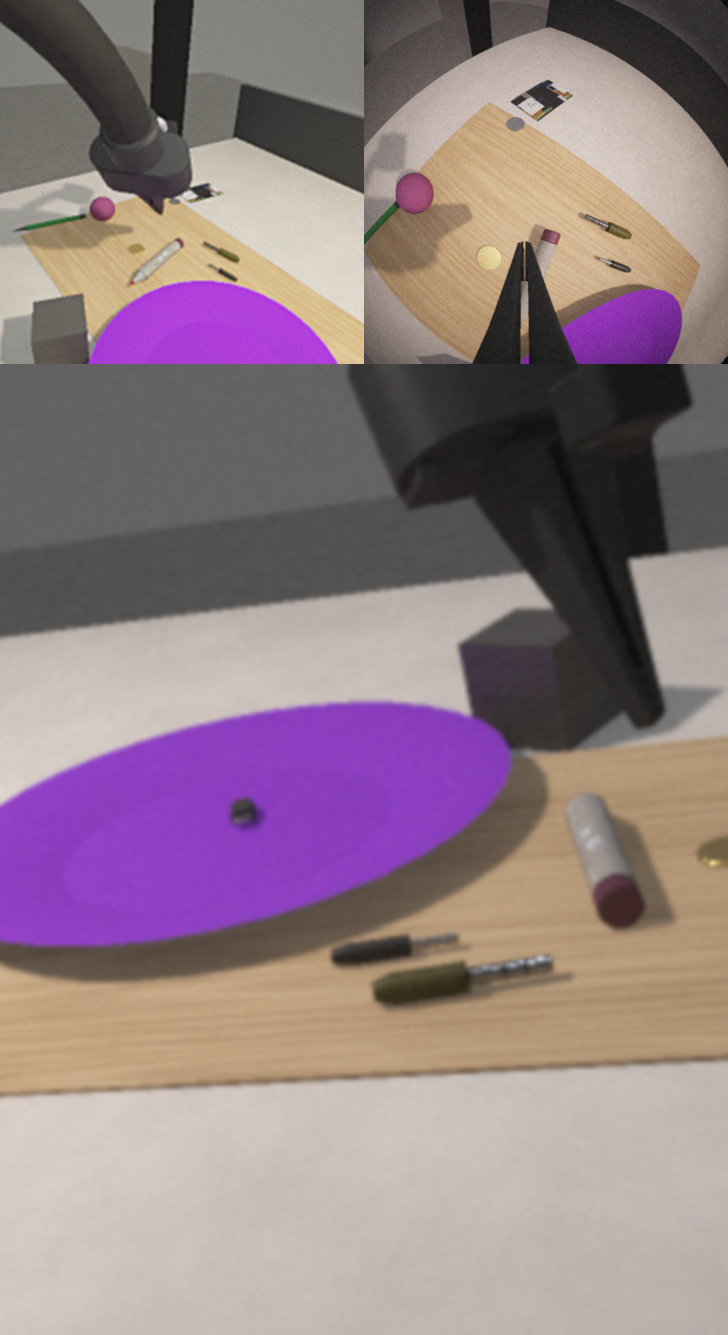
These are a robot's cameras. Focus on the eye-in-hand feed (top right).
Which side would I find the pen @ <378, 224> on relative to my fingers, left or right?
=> left
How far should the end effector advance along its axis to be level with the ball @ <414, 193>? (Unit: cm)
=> 4.3
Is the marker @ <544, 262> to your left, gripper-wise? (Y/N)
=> N
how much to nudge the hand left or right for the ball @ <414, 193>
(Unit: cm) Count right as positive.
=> -10.0
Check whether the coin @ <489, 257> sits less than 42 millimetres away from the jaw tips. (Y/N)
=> N
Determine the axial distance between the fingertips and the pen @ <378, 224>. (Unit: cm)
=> 4.5
